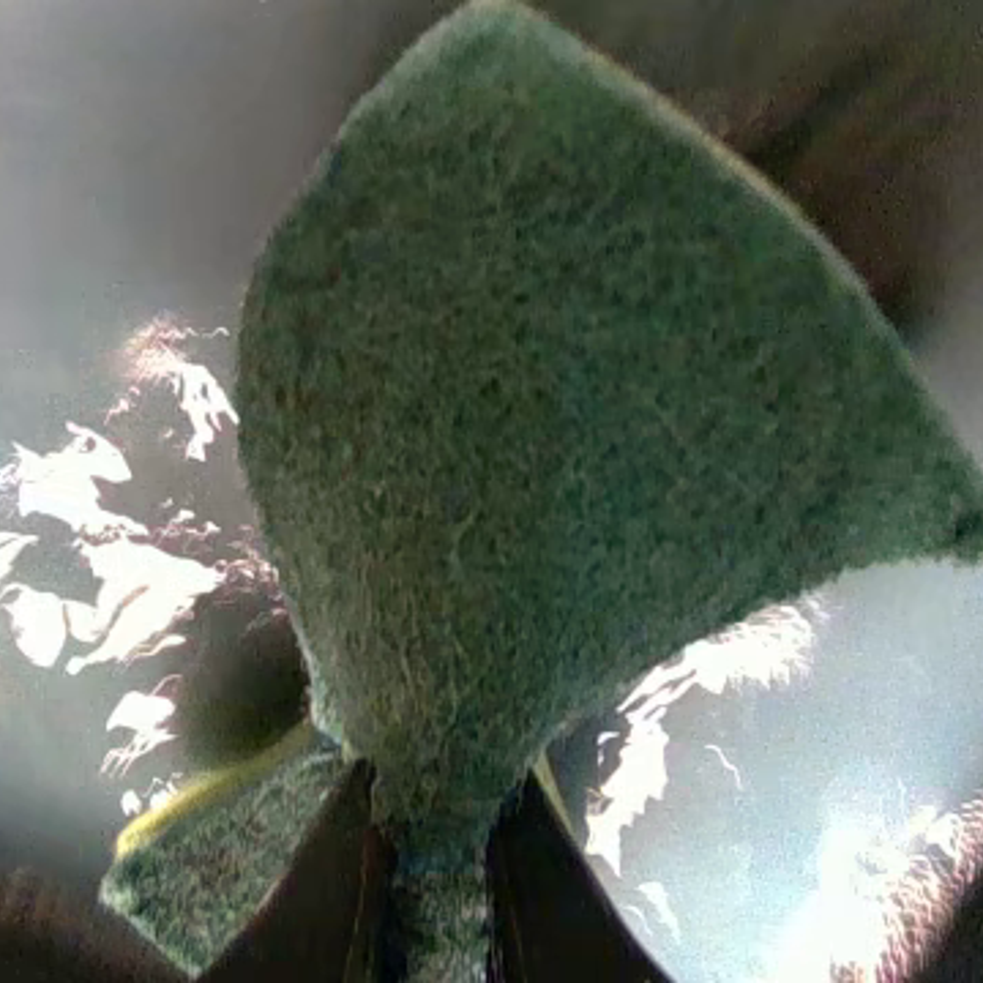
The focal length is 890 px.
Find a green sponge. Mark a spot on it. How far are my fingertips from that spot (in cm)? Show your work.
Where the fingertips would meet: at (424, 808), depth: about 9.5 cm
Green sponge: at (596, 432), depth: about 7.9 cm
Ahead = object depth - fingertip depth = 7.9 - 9.5 = -1.6 cm
Right of the fingertips: about 1.5 cm
Down from the fingertips: about -3.9 cm
Total distance = sqrt(ahead^2 + right^2 + down^2) = sqrt((-1.6)^2 + 1.5^2 + (-3.9)^2) = 4.5 cm
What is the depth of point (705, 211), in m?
0.078
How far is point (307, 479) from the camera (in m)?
0.082
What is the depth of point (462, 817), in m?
0.078
